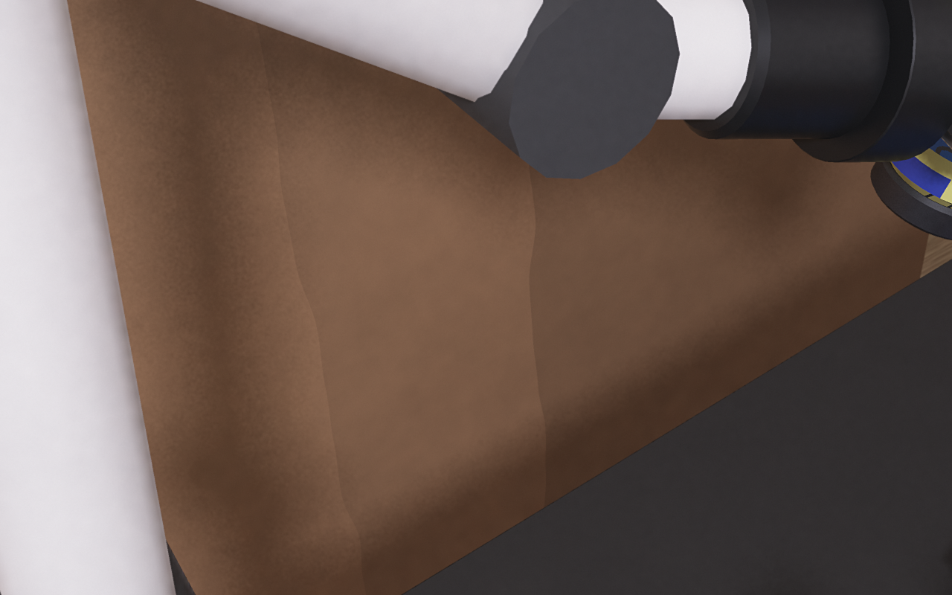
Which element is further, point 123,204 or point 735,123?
point 123,204

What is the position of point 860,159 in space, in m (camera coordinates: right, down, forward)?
(0.145, -0.052, 0.479)

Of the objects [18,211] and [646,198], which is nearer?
[18,211]

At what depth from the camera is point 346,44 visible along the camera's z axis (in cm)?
35.3

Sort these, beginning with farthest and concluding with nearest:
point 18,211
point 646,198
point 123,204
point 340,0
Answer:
point 646,198
point 123,204
point 340,0
point 18,211

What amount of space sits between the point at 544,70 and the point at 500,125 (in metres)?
0.024

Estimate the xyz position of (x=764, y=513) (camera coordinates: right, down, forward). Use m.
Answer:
(0.148, 0.111, 0.650)

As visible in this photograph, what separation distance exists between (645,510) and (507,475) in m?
0.431

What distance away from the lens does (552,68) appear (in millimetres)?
392

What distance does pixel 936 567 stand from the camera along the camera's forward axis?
61.7 centimetres

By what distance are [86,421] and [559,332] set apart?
0.708 m

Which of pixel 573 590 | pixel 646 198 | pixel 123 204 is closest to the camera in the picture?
pixel 573 590

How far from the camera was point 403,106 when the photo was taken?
80.8 cm

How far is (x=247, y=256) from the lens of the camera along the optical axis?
79.5 cm

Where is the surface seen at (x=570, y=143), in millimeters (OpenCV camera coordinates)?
(31, -50, 413)

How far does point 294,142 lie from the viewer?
77.1 cm

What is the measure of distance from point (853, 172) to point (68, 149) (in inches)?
38.27

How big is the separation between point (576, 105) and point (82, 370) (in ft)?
0.571

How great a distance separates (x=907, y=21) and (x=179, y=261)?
0.466 metres

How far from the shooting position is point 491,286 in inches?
37.22

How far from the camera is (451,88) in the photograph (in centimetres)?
39.6

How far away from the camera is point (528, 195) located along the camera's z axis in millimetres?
919
